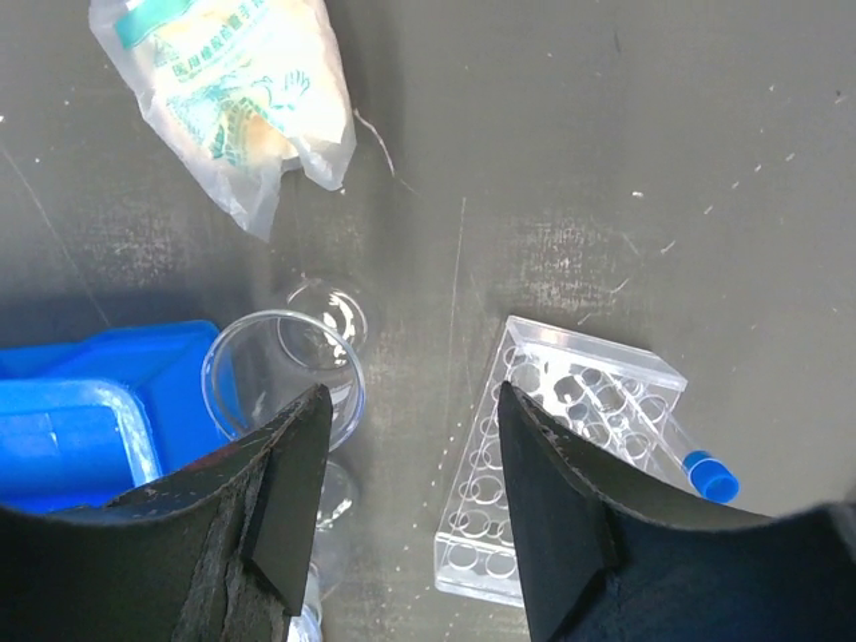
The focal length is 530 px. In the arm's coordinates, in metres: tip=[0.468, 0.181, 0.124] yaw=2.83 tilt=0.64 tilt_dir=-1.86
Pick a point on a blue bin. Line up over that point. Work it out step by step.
Blue bin: at (90, 388)
Going straight down, the gripper lands at: (420, 318)
Gap right in the image ≈ -0.104 m
Gap up in the image ≈ -0.005 m
Image right, in the arm's axes = (cos(yaw), sin(yaw)) = (cos(2.83), sin(2.83)) = (-0.952, 0.307)
Image up, in the arm's axes = (-sin(yaw), cos(yaw)) = (-0.307, -0.952)
Move = gap right · image right + gap up · image up = -0.104 · (-0.952, 0.307) + (-0.005) · (-0.307, -0.952) = (0.101, -0.027) m
Goal = tip + move = (0.468, 0.181) + (0.101, -0.027) = (0.569, 0.154) m
Distance to move = √(0.101² + (-0.027)²) = 0.105 m
Already lined up (within 0.02 m)? 0.105 ≥ 0.02, so no
